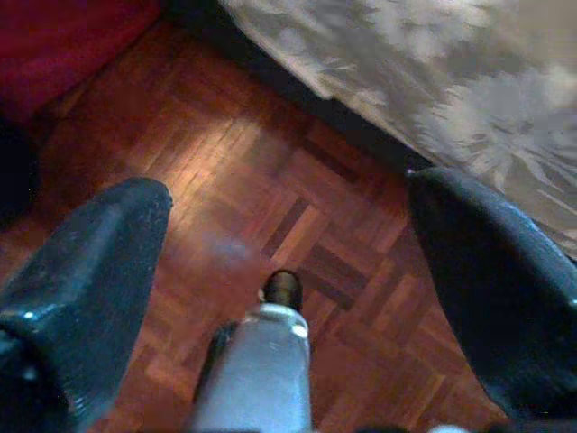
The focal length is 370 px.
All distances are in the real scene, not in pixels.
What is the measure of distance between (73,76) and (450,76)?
1.862ft

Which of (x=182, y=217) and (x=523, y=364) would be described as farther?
(x=182, y=217)

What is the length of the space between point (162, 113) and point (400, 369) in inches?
24.73

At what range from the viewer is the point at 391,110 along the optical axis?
395mm

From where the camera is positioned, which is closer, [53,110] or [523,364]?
[523,364]

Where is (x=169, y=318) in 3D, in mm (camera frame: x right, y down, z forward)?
(-200, 186, 630)

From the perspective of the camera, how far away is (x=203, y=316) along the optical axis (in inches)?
24.92

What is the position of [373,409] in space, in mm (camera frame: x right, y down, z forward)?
(163, 360, 658)

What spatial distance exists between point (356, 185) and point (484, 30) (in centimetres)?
40.2

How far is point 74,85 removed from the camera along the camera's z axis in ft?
2.005

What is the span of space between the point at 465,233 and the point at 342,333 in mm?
619

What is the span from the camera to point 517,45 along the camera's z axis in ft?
0.843

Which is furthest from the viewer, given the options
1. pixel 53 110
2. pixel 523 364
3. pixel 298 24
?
pixel 53 110

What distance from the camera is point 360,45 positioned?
33.3 cm

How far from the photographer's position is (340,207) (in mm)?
652

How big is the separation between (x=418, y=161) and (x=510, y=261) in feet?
1.499

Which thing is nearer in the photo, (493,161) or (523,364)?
(523,364)

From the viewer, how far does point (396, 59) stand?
1.047 ft

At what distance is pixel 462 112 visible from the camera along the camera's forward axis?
0.332 m

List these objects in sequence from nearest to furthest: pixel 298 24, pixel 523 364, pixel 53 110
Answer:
pixel 523 364, pixel 298 24, pixel 53 110

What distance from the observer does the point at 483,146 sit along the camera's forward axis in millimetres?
357

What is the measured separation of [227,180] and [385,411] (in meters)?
0.511

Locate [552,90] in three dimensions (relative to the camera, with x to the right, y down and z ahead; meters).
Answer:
(0.201, -0.091, 0.268)
